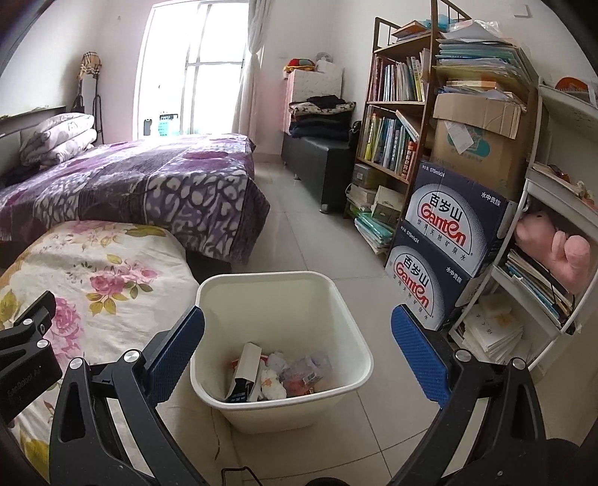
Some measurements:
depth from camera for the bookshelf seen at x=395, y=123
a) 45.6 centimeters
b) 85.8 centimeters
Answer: b) 85.8 centimeters
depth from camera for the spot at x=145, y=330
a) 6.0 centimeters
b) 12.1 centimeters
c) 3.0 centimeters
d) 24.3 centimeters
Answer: d) 24.3 centimeters
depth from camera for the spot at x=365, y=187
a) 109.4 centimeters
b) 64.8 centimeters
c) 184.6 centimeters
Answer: a) 109.4 centimeters
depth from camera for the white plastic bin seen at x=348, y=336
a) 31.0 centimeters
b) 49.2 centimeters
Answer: a) 31.0 centimeters
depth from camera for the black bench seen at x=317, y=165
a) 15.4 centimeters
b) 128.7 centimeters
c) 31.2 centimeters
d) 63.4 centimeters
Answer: b) 128.7 centimeters
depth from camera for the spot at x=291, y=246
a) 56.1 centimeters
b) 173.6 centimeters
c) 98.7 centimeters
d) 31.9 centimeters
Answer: c) 98.7 centimeters
